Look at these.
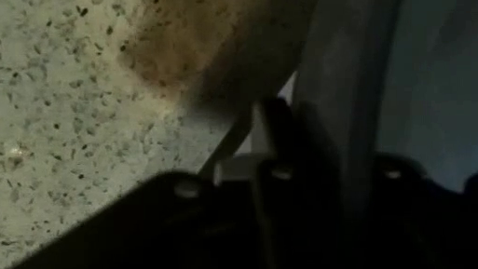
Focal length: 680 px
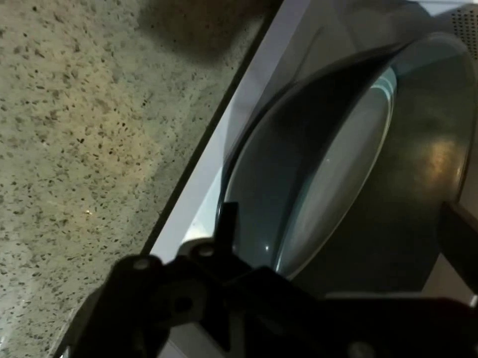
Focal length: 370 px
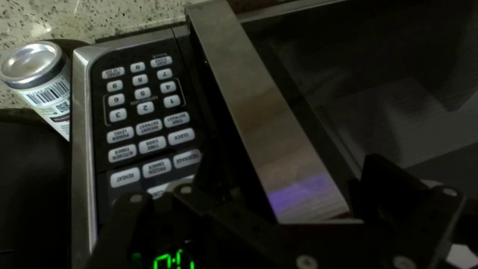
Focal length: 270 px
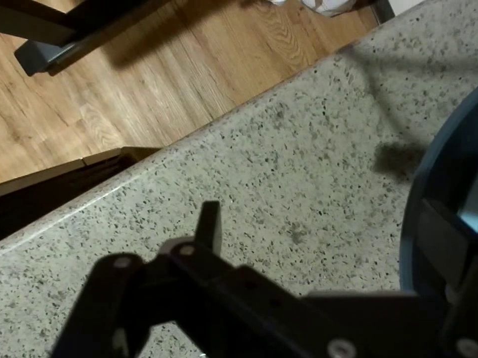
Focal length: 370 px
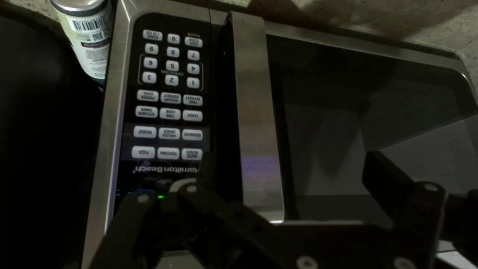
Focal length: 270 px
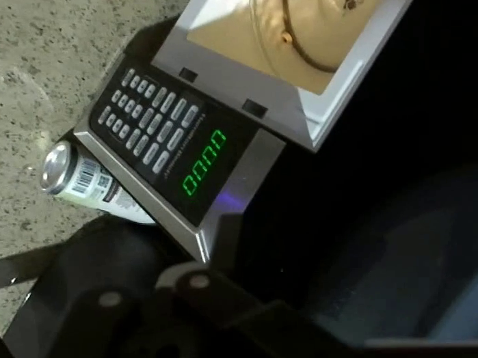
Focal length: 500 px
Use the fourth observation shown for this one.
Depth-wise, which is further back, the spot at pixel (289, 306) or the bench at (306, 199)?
The bench at (306, 199), it's more distant.

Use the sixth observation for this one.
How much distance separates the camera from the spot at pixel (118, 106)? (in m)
About 0.429 meters.

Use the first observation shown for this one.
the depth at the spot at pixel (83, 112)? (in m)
It's about 0.270 meters away.

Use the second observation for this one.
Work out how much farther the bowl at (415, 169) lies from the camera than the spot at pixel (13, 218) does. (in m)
Something like 0.112 meters.

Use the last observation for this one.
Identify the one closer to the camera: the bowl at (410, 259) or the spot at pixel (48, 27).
Going with the bowl at (410, 259).

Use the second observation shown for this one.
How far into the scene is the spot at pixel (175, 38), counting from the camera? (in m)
0.304 meters, roughly.

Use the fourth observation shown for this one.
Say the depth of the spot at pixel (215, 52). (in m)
That's 1.115 meters.

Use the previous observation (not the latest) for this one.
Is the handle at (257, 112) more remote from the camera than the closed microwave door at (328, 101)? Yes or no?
No.

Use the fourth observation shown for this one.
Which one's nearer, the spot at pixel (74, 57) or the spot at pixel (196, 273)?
The spot at pixel (196, 273) is closest.

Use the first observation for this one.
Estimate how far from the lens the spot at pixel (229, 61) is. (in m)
It's roughly 0.312 meters from the lens.

